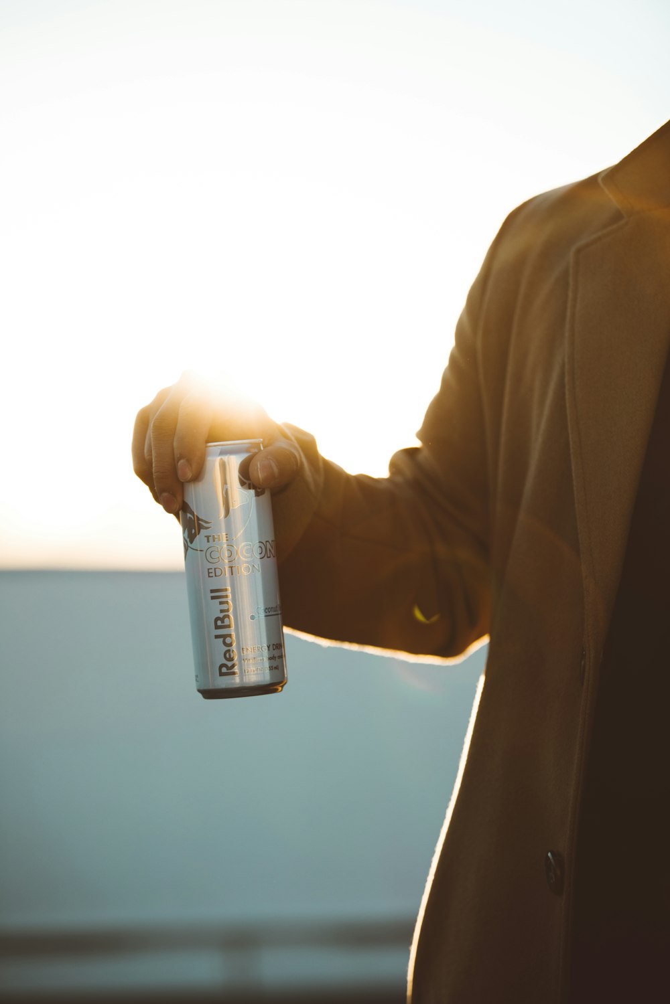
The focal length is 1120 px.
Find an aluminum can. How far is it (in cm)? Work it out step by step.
Position in the image: (232, 576)
Endpoints: (222, 444), (242, 695)
Size in the image = √((242 − 222)² + (695 − 444)²) = 252 px
Physical size ≈ 15.4 cm
Distance = focal length × physical size / size in the image = 1120 × 15.4 / 252 = 68.4 cm
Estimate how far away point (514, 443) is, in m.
0.738
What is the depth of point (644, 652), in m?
0.602
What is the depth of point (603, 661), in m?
0.610
